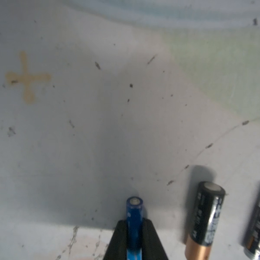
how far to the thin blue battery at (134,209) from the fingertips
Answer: Measured from the fingertips, the thin blue battery at (134,209) is 0.015 meters away.
